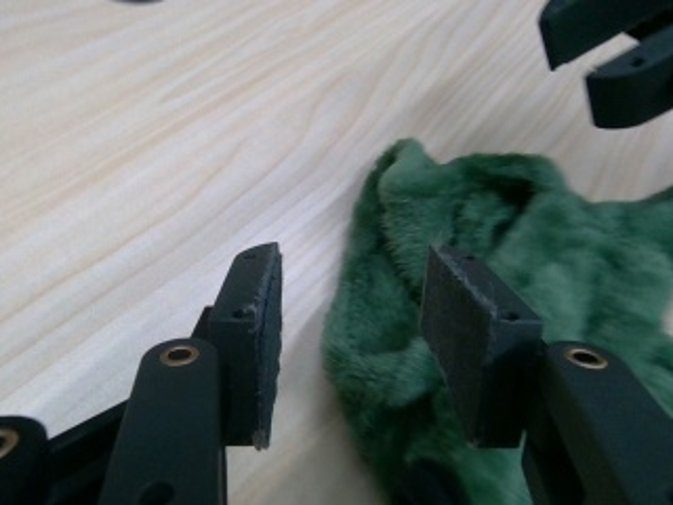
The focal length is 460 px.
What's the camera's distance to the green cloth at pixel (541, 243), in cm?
16.9 centimeters
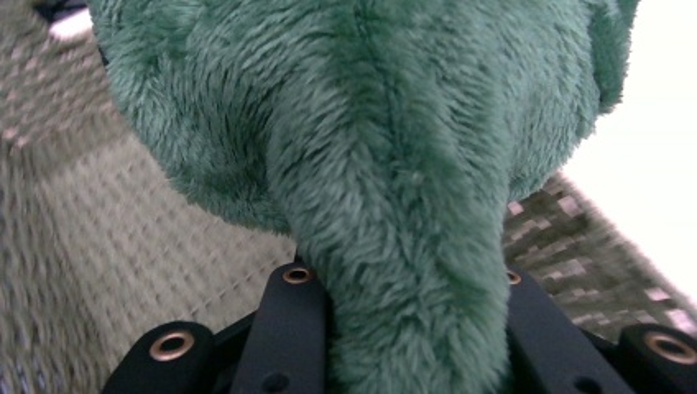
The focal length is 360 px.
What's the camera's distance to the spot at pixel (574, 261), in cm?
17.7 centimeters
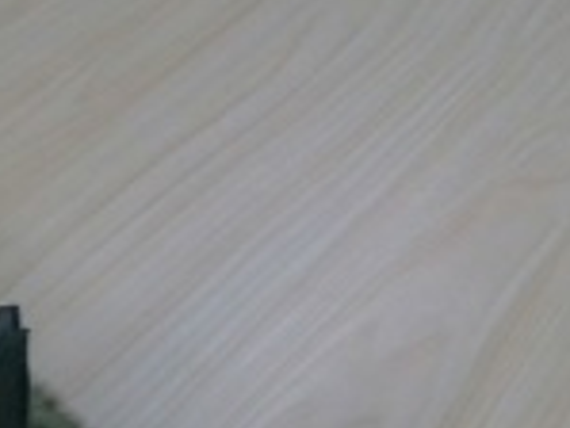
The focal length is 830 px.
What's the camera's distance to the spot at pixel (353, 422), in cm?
26.8 centimeters
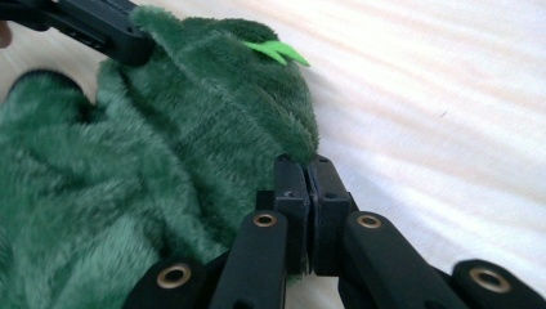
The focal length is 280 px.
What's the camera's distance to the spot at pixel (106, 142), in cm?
10.7 centimeters
